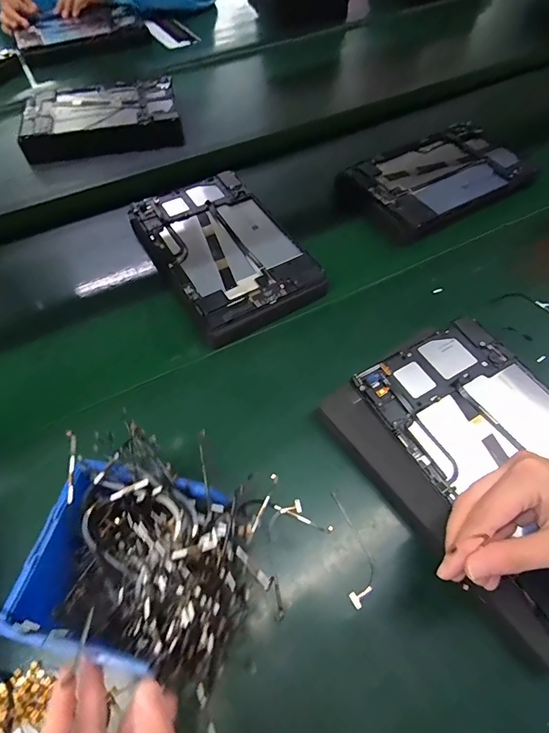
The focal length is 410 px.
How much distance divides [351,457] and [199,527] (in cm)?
14.7

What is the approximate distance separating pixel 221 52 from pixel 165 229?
685 mm

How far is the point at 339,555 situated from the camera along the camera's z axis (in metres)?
0.33

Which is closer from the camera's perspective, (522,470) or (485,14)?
(522,470)

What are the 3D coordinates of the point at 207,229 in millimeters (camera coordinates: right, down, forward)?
(-82, -167, 504)

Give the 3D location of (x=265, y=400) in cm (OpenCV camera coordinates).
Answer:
(-0.9, 3.7, 45.2)

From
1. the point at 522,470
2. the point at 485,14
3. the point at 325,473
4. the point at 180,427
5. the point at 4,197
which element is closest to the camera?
the point at 522,470

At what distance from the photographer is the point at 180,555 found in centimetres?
28.0

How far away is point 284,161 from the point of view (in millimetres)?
654

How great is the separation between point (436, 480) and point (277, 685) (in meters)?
0.19

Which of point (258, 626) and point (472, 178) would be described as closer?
point (258, 626)

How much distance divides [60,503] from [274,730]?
0.698ft

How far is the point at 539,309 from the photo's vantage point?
0.45 m

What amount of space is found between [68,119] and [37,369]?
16.97 inches

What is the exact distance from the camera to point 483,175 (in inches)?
21.59

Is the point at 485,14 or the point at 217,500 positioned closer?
the point at 217,500

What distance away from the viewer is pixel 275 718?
280mm

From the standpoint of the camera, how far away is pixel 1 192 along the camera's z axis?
31.48 inches

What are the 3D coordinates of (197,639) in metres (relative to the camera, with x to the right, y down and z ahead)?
(-0.047, 0.166, 0.250)

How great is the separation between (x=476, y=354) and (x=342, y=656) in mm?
284

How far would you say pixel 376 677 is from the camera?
292 millimetres

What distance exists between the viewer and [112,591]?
0.933ft

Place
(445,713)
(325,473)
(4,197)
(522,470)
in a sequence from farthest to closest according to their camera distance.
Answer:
(4,197), (325,473), (445,713), (522,470)
